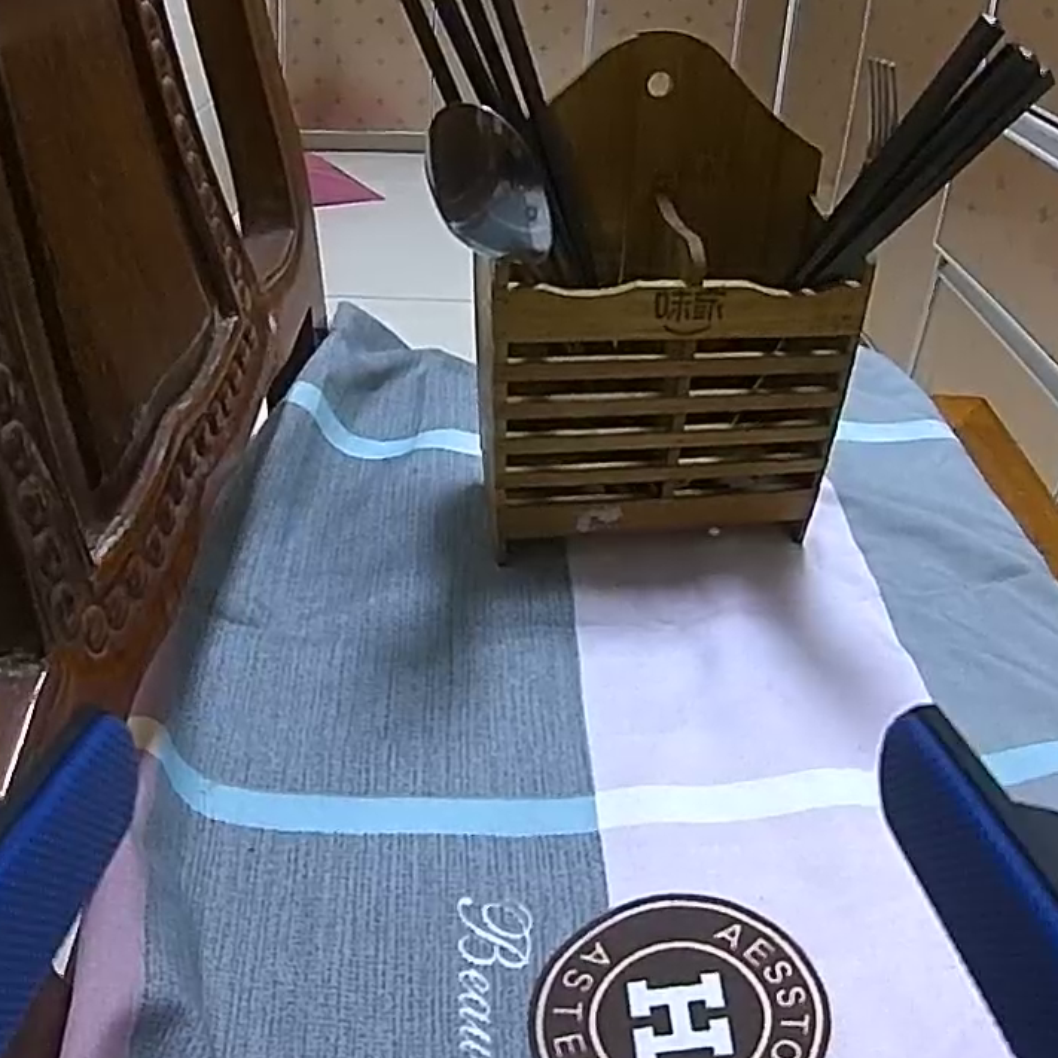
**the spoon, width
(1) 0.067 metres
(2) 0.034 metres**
(2) 0.034 metres

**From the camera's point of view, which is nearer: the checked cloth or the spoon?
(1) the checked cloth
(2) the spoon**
(2) the spoon

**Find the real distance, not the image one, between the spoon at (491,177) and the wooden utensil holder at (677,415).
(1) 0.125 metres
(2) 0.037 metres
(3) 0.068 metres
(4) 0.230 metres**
(1) 0.125 metres

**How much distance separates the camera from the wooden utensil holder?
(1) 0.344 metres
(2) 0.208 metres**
(1) 0.344 metres

